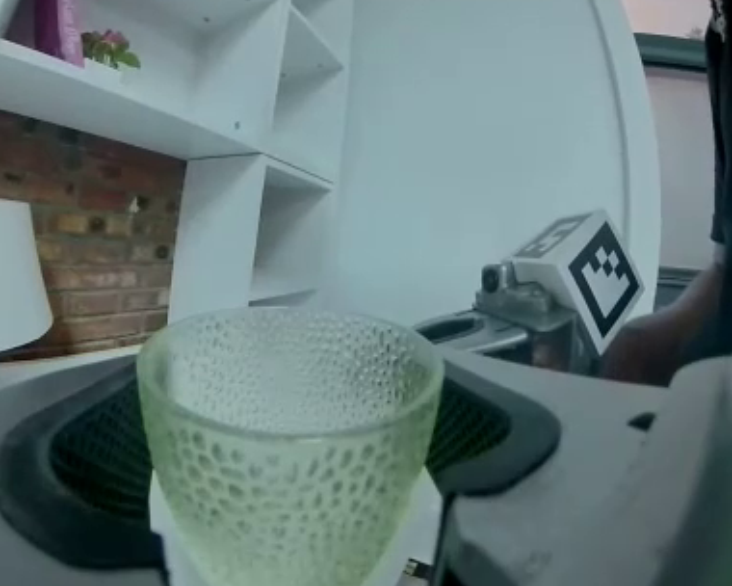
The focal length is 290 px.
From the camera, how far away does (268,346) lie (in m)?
0.124

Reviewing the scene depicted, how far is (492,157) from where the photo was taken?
0.725m

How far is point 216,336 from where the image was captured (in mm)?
113

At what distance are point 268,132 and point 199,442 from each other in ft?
1.595

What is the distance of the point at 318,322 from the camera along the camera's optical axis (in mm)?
122

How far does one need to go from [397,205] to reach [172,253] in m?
0.624

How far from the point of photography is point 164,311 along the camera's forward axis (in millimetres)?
625

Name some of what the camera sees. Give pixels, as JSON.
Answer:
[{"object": "cup", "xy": [287, 486]}]

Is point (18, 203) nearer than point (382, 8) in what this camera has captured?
Yes

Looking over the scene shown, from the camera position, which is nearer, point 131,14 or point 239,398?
point 239,398

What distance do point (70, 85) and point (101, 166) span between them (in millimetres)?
317

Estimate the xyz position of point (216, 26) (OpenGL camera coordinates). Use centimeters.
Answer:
(-29.0, 56.6, -39.3)

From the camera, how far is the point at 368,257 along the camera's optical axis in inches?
33.81

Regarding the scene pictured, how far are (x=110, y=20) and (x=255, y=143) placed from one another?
38.8cm

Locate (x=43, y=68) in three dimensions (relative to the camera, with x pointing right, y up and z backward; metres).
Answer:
(-0.285, 0.191, -0.103)

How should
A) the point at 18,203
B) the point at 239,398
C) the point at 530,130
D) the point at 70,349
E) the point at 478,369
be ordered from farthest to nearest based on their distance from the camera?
the point at 530,130, the point at 70,349, the point at 18,203, the point at 239,398, the point at 478,369

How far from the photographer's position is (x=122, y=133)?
31.7 cm

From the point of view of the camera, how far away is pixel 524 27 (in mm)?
620
